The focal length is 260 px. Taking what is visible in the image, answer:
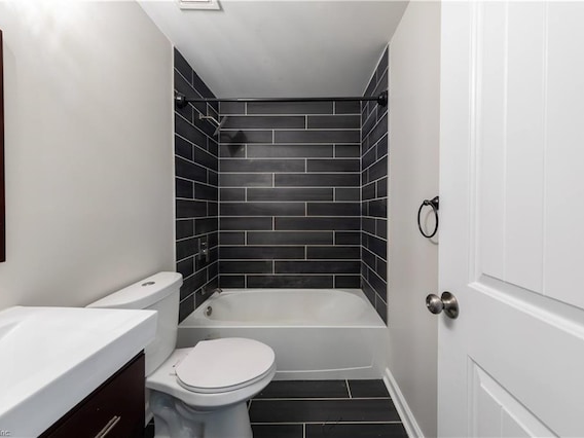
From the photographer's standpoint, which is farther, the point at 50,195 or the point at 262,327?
the point at 262,327

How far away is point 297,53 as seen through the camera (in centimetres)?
181

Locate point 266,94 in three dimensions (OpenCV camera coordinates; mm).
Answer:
(-222, -1149, 2429)

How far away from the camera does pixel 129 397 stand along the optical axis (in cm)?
74

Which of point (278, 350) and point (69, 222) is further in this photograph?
point (278, 350)

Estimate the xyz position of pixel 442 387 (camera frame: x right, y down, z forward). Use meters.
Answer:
(0.42, 0.47, 0.71)

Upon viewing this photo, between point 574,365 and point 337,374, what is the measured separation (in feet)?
5.52

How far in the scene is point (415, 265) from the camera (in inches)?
51.0

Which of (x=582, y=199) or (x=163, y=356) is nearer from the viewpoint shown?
(x=582, y=199)

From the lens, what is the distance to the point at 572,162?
1.22ft

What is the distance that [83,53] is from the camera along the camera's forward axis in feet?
3.66

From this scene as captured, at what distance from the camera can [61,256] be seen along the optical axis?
1.02 meters

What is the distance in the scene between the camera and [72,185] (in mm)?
1061

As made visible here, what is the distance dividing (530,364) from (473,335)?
142mm

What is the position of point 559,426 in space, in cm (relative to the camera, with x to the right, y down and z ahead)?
(42, 32, 39)

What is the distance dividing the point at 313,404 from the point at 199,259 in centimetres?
131

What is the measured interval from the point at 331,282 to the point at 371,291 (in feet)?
1.60

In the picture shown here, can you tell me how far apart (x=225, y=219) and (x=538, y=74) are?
7.98 ft

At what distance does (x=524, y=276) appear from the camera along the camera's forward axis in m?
0.46

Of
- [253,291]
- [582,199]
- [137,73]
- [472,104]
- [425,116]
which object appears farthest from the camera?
[253,291]

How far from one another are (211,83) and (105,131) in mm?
1307

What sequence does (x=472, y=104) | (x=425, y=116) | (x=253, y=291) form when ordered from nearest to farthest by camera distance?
(x=472, y=104), (x=425, y=116), (x=253, y=291)

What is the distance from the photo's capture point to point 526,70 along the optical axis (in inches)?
17.5
